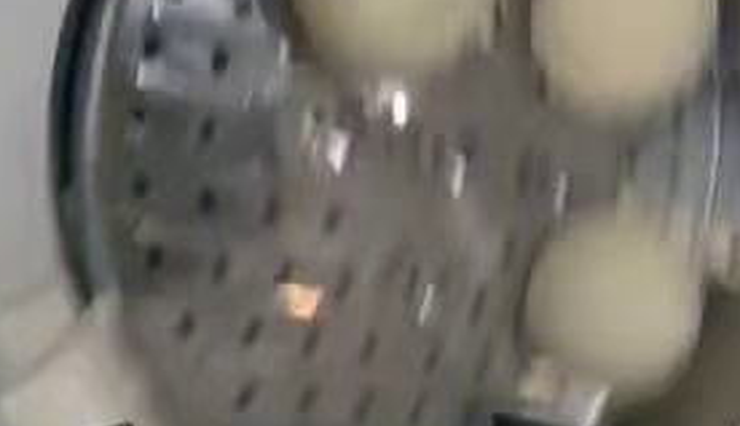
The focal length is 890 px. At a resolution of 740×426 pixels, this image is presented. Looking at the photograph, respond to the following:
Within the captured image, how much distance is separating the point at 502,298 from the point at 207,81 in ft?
0.49

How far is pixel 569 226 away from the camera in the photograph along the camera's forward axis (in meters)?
0.38

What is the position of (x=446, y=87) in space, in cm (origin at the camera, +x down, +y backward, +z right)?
(-4.9, -34.9, 2.8)

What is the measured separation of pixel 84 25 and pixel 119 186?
5.5 centimetres

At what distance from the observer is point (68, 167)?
268mm

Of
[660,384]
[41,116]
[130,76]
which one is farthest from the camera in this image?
[41,116]

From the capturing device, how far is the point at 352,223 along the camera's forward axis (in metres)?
0.34

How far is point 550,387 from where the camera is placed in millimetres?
376

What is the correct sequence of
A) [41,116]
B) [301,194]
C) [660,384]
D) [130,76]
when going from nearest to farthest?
1. [130,76]
2. [301,194]
3. [660,384]
4. [41,116]

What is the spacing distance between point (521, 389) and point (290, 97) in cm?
15.7

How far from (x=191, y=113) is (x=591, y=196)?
17.6cm

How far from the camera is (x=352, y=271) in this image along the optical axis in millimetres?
338

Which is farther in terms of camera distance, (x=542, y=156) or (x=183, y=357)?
(x=542, y=156)

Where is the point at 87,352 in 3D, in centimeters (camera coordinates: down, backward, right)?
(4.0, -24.4, -8.1)

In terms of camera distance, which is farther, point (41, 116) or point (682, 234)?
point (41, 116)

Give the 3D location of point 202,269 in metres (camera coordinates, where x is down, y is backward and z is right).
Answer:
(0.020, -0.311, -0.060)

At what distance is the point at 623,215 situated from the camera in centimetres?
38.0

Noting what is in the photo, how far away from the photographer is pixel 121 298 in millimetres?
299

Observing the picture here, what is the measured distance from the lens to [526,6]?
0.36 metres

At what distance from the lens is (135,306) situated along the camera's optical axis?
301 mm

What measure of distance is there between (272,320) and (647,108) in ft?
0.55

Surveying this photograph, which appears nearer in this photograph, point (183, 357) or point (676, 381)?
point (183, 357)

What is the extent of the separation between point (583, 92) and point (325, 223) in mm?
114
